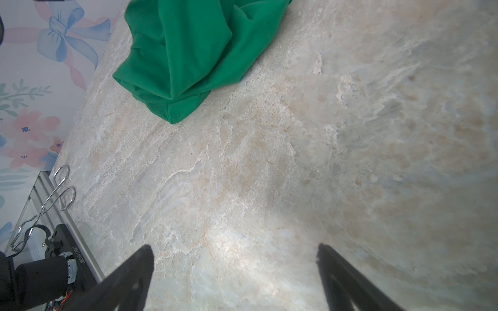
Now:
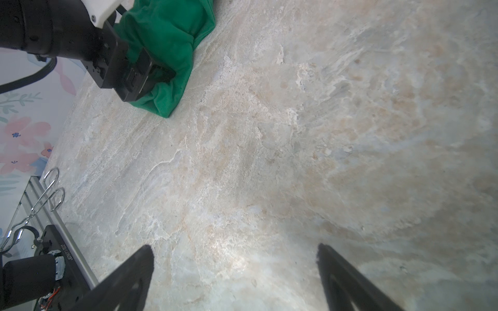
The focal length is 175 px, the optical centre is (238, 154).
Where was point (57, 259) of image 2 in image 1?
[69, 262]
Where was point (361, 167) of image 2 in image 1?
[413, 199]
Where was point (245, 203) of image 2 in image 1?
[275, 225]
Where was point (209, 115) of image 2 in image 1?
[234, 124]
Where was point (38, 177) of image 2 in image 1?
[47, 172]
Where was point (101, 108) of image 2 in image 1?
[114, 106]
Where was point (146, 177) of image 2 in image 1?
[163, 185]
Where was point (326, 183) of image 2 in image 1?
[370, 213]
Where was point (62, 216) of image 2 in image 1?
[73, 216]
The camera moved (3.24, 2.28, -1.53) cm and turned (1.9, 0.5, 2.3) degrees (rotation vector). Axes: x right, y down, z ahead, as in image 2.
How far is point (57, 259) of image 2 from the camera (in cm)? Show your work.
In image 1: (69, 262)
Lens distortion: small, but non-square pixels can throw off triangulation
Depth ≈ 30.5 cm
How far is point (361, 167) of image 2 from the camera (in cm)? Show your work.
In image 1: (413, 199)
Lens distortion: small
Without the rotation = (413, 199) rotated by (-1.9, -0.5, -2.3) degrees = (413, 198)
Shift in x = 413 - 361 = 52 px
Pixels from centre = 413 - 238 = 175 px
Depth = (focal length × move right - pixels from centre × move ahead) / shift = (175 × 3.24 - 175 × (-1.53)) / 52 = (567 - (-267.75)) / 52 = 834.75 / 52 = 16.1 cm
